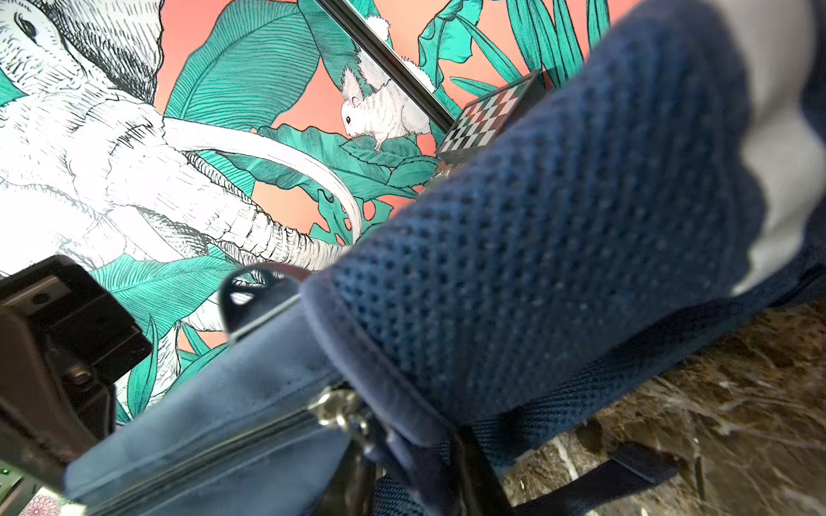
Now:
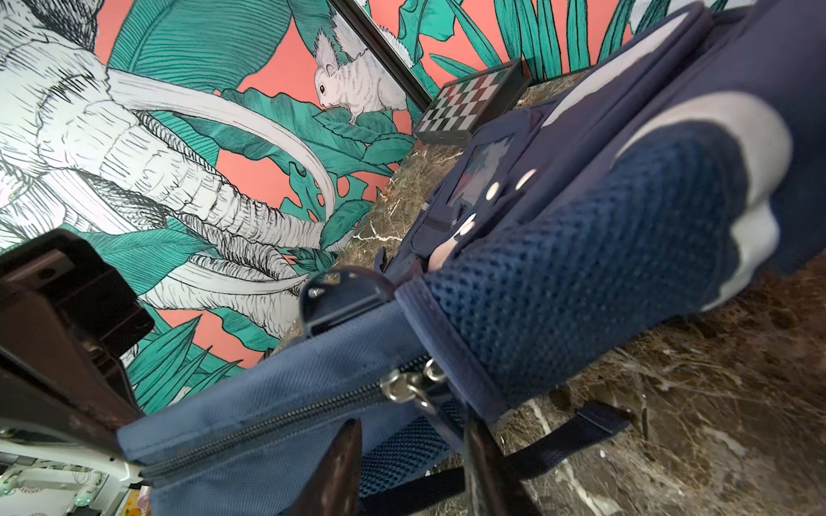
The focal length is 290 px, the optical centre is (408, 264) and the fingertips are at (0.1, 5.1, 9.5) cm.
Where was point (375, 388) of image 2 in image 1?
[305, 411]
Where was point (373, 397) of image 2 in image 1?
[308, 422]
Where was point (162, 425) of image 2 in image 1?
[94, 461]
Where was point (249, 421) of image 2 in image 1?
[173, 455]
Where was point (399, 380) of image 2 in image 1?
[332, 400]
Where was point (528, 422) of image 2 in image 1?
[551, 464]
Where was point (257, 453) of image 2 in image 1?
[193, 495]
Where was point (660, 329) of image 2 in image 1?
[713, 355]
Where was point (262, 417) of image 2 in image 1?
[186, 450]
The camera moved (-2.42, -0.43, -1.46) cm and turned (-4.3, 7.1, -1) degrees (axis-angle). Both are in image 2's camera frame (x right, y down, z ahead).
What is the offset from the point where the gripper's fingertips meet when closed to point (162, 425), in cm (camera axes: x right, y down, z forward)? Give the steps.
Match in image 1: (94, 461)
Lens distortion: small
Without the rotation = (94, 461) rotated by (4.3, -7.1, 1) degrees = (20, 452)
Shift in x = 20 − 162 = -142 px
Pixels from centre = 20 − 408 = -388 px
Depth = (focal length × move right − pixels from centre × move ahead) / shift = (290 × (-2.42) − (-388) × (-1.46)) / (-142) = (-701.8 − 566.48) / (-142) = -1268.28 / (-142) = 8.9 cm
Right of the camera ≈ -7.6 cm
Down from the camera ≈ 4.6 cm
From the fingertips = (right, down, depth) − fingertips = (-7.6, 4.6, 8.9) − (0.1, 5.1, 9.5) = (-7.7, -0.5, -0.6) cm
If I closed now, would that point be between the fingertips? no
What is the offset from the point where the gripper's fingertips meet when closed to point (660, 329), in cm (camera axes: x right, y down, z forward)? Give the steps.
Match in image 1: (713, 355)
Lens distortion: small
Without the rotation = (713, 355) rotated by (4.3, -7.1, 1) degrees = (640, 328)
Shift in x = 640 − 660 = -20 px
Pixels from centre = 640 − 408 = 232 px
Depth = (focal length × move right − pixels from centre × move ahead) / shift = (290 × (-2.42) − 232 × (-1.46)) / (-20) = (-701.8 − (-338.72)) / (-20) = -363.08 / (-20) = 18.2 cm
Right of the camera ≈ 15.9 cm
Down from the camera ≈ 3.8 cm
From the fingertips = (right, down, depth) − fingertips = (15.9, 3.8, 18.2) − (0.1, 5.1, 9.5) = (15.8, -1.3, 8.7) cm
If I closed now, would that point be between the fingertips? no
